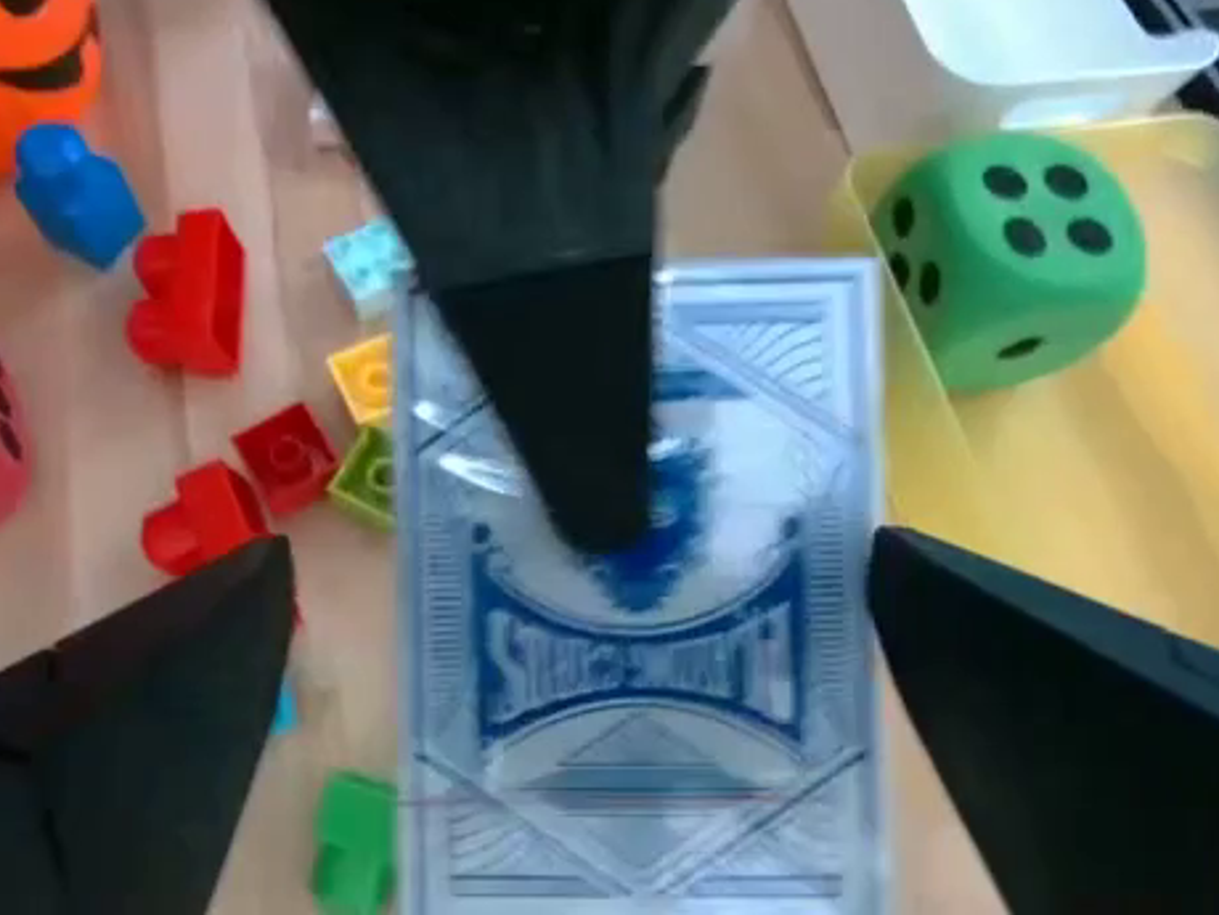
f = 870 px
If the red block at (186, 319) and the green die at (1005, 224) exchange spots in this image, where does the green die at (1005, 224) sit relative to the red block at (186, 319), left or right?
left
Between the red block at (186, 319) and the green die at (1005, 224), which has the smaller pixel column number, counting from the image's left edge: the red block at (186, 319) or the green die at (1005, 224)?
the red block
Panning a tight window horizontally from the green block at (361, 486) toward the blue block at (75, 189): is that a pan to the left or right?
left
Which direction, right or left, would the blue block at (75, 189) need to go to end up on the other side of the green block at (361, 486) as seen by the camera?
right
